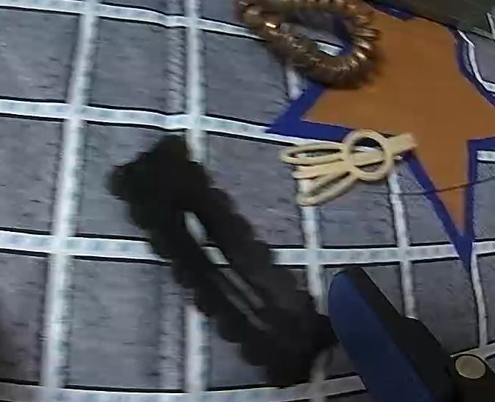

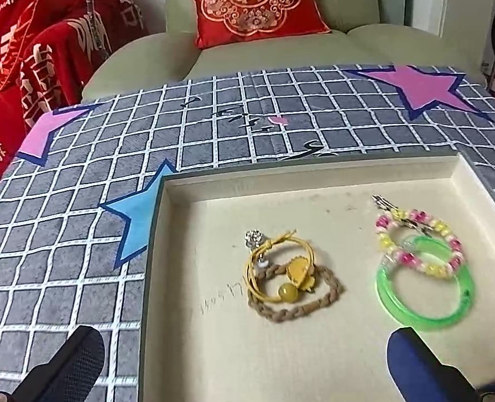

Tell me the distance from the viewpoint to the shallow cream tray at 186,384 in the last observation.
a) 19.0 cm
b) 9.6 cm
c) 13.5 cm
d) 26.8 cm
a

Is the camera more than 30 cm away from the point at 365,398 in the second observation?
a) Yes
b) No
b

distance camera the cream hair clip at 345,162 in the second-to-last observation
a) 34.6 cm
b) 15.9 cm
b

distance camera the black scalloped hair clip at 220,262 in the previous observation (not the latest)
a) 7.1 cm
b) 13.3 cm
b

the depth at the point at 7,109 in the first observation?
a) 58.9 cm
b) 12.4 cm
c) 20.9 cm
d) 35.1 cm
b

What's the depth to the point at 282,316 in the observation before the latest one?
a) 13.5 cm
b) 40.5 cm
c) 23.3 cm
a

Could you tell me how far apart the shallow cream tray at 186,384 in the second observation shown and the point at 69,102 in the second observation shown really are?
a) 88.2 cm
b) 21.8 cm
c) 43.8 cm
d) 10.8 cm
a

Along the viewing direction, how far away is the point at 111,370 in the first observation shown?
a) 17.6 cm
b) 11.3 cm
b

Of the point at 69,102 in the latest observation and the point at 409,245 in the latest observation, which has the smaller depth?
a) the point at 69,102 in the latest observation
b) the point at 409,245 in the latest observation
b

